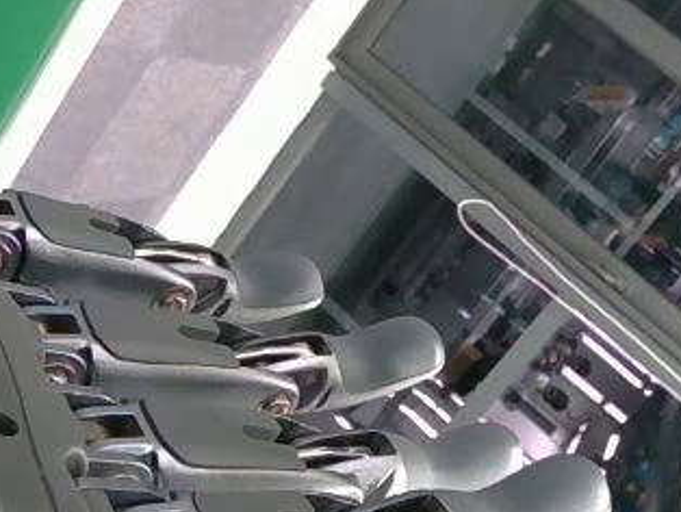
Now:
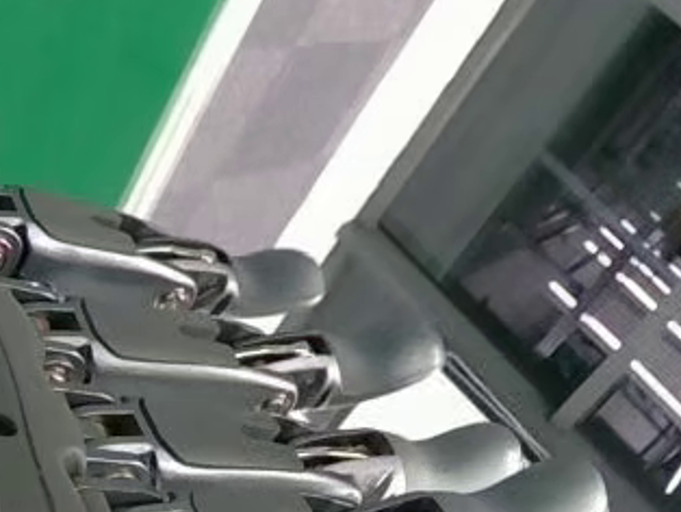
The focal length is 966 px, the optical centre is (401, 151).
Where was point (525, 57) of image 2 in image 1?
[296, 211]
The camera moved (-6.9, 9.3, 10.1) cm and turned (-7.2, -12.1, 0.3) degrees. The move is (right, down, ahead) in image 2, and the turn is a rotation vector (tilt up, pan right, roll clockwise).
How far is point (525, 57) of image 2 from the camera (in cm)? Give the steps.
Match in image 1: (296, 211)
Lens distortion: small
With the camera's turn undone = (296, 211) rotated by (7.2, 12.1, -0.3) degrees = (501, 89)
Parallax in y = 89 − 57 = 32 px
Pixels from centre = 89 − 151 = -62 px
Depth = (focal length × move down − pixels from centre × move ahead) / parallax = (966 × 9.3 − (-62) × 10.1) / 32 = (8983.8 − (-626.2)) / 32 = 9610 / 32 = 300.3 cm
